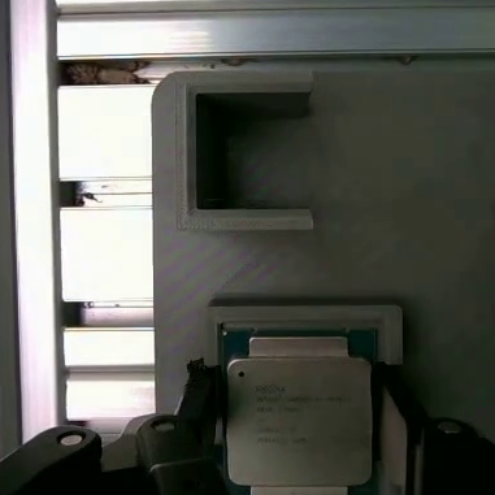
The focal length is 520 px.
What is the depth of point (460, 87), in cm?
15.8
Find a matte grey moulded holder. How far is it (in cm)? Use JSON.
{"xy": [217, 108], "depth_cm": 14.4}
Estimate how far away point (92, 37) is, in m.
0.168
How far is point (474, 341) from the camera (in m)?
0.159
